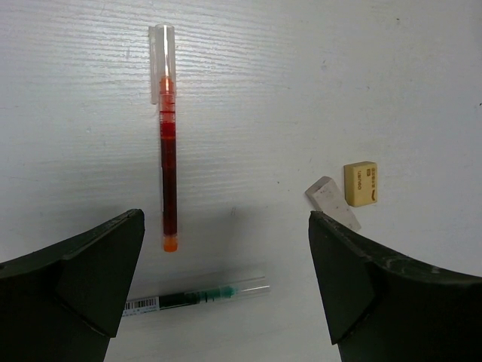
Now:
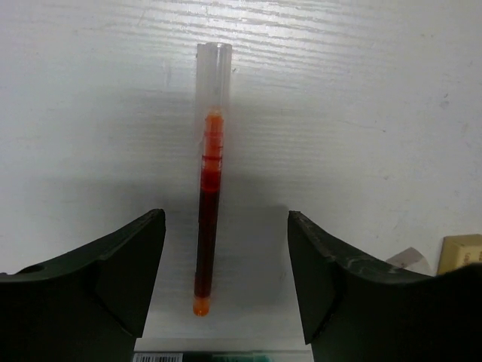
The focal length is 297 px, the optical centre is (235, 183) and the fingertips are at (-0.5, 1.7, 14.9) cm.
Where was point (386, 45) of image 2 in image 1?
[279, 28]
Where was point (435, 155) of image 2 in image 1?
[325, 104]
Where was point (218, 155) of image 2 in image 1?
[171, 110]
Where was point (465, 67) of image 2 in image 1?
[331, 42]
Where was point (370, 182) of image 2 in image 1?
[286, 127]
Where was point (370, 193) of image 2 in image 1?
[288, 135]
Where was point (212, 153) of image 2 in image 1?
[167, 108]
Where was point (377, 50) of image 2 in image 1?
[274, 31]
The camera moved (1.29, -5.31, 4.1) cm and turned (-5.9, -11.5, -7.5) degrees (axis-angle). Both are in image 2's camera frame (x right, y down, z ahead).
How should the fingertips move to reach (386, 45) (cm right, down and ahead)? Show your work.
In image 1: (279, 28)
Lens distortion: small
With the camera's turn undone = (279, 28) rotated by (5.9, 11.5, 7.5) degrees = (373, -12)
Disparity in y = -12 - 45 = -57 px
Pixels from centre = -12 - 183 = -195 px
Depth = (focal length * move down - pixels from centre * move ahead) / disparity = (297 * (-5.31) - (-195) * 4.1) / (-57) = (-1577.07 - (-799.5)) / (-57) = -777.57 / (-57) = 13.6 cm
Right of the camera ~ 7.0 cm
Down from the camera ~ -6.5 cm
From the fingertips = (right, down, depth) - fingertips = (7.0, -6.5, 13.6) - (-0.5, 1.7, 14.9) = (7.5, -8.2, -1.3) cm
Between the fingers? no
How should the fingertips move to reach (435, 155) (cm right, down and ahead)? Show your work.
In image 1: (325, 104)
Lens distortion: small
With the camera's turn undone = (325, 104) rotated by (5.9, 11.5, 7.5) degrees = (413, 80)
Disparity in y = 80 - 155 = -75 px
Pixels from centre = 80 - 183 = -103 px
Depth = (focal length * move down - pixels from centre * move ahead) / disparity = (297 * (-5.31) - (-103) * 4.1) / (-75) = (-1577.07 - (-422.3)) / (-75) = -1154.77 / (-75) = 15.4 cm
Right of the camera ~ 10.5 cm
Down from the camera ~ -1.5 cm
From the fingertips = (right, down, depth) - fingertips = (10.5, -1.5, 15.4) - (-0.5, 1.7, 14.9) = (11.0, -3.2, 0.5) cm
Between the fingers? no
